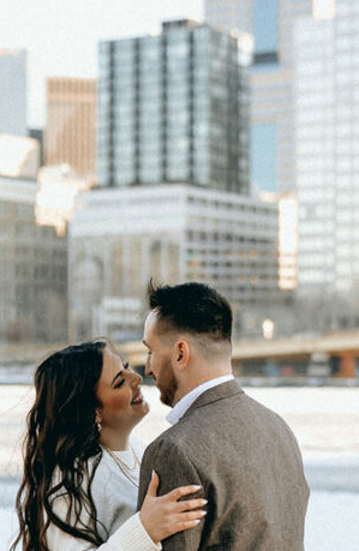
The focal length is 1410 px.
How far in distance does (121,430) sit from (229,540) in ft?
1.22

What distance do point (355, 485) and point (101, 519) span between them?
1418 cm

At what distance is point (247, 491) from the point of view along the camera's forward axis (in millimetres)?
2724

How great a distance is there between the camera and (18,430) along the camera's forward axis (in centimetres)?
2944

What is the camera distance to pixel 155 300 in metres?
2.88

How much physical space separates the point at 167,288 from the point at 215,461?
363 mm

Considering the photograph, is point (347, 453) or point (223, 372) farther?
point (347, 453)

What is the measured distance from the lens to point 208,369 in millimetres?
2829

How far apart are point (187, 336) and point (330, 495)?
13026mm

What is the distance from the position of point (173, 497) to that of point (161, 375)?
0.32 meters

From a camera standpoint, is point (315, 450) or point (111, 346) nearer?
point (111, 346)

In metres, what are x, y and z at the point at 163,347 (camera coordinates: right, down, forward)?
(-0.03, 0.15, 2.84)

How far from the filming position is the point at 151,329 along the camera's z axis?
2849mm

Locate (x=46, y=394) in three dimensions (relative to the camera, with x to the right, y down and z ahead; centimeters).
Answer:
(-28, 25, 296)

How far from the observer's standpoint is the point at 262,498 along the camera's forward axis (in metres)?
2.75

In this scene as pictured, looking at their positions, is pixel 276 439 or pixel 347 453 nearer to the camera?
pixel 276 439

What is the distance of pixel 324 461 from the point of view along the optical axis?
20.7 meters

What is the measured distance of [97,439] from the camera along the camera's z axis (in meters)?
2.96

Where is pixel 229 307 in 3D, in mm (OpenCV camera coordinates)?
(101, 65, 2805)

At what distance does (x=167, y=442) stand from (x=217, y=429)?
105 millimetres

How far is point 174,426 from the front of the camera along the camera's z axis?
274cm
